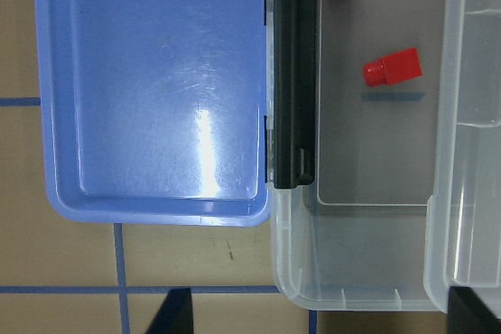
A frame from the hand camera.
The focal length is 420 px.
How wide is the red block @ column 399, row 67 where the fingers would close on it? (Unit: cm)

3.1

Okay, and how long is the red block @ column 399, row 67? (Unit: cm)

5.8

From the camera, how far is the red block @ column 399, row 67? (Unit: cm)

43.8

